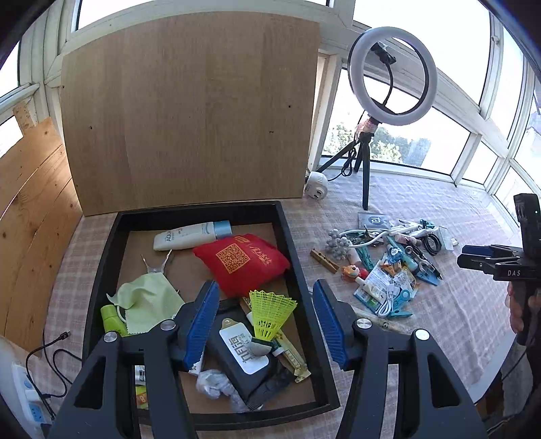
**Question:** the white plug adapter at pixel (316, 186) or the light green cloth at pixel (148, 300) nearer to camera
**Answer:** The light green cloth

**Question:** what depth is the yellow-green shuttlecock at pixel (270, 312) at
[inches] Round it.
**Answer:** 9 inches

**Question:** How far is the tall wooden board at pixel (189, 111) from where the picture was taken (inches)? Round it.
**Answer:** 13 inches

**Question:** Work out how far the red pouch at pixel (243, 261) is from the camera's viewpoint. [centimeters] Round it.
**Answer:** 28 centimeters

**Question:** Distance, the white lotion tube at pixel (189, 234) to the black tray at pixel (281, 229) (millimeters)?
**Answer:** 156 millimeters

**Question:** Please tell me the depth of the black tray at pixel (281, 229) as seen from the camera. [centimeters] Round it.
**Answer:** 35 centimeters

